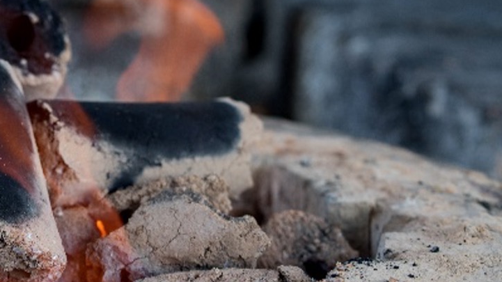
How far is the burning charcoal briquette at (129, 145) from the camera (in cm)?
97.7
